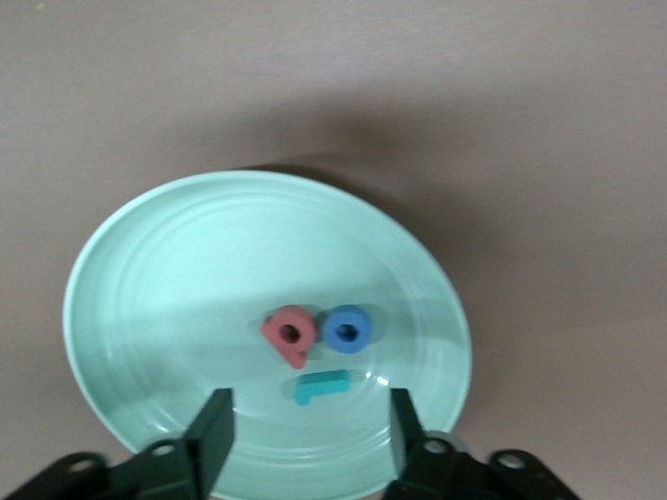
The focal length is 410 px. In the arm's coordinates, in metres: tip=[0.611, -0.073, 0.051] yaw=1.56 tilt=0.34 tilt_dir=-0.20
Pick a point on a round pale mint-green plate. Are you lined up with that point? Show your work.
Round pale mint-green plate: pixel (177, 280)
Spot straight below the gripper: (321, 341)
Offset right in the picture ≈ -0.071 m
Offset up in the picture ≈ 0.032 m
Picture right, in the arm's axes = (cos(yaw), sin(yaw)) = (cos(1.56), sin(1.56)) = (0.011, 1.000)
Picture up, in the arm's axes = (-sin(yaw), cos(yaw)) = (-1.000, 0.011)
Move = offset right · picture right + offset up · picture up = -0.071 · (0.011, 1.000) + 0.032 · (-1.000, 0.011) = (-0.033, -0.071) m
New position = tip + move = (0.611, -0.073) + (-0.033, -0.071) = (0.578, -0.144) m
Distance to move = √((-0.033)² + (-0.071)²) = 0.078 m
Lined up (within 0.02 m)? 0.078 ≥ 0.02, so no
